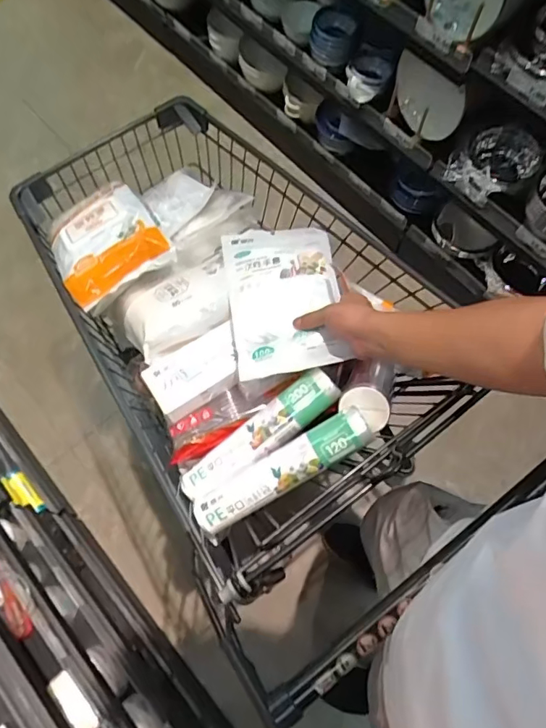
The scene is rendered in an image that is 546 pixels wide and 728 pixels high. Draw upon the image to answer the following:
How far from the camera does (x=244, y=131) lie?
202.4cm

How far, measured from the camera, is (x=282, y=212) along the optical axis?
0.858 m

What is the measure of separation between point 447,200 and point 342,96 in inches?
16.00

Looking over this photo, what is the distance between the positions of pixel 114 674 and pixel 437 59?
1394mm

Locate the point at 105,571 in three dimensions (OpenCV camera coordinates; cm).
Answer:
(-40.8, 50.5, 124.5)

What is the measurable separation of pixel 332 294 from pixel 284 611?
93.1 cm

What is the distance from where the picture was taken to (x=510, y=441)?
137.4cm

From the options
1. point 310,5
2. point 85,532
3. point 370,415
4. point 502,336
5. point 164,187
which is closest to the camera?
point 502,336

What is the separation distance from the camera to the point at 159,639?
1.211 m

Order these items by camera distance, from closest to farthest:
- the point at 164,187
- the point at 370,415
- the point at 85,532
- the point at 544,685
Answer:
the point at 544,685
the point at 370,415
the point at 164,187
the point at 85,532

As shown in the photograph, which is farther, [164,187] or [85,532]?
[85,532]

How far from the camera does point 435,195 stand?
4.636 ft

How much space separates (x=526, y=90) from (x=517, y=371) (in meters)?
0.787

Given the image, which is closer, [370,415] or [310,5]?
[370,415]

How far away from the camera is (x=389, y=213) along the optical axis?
1559mm

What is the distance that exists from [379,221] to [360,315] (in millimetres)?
1157

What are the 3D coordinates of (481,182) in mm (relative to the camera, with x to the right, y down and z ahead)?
(497, -433, 1217)

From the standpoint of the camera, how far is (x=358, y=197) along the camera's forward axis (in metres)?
1.682

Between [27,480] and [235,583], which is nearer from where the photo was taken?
[235,583]

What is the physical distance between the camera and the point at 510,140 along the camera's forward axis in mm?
1264

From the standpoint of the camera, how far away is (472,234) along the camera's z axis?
1.409 m

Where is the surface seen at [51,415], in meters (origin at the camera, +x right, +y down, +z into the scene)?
(-0.661, 0.152, 1.522)

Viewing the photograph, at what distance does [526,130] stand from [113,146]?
97.9 cm
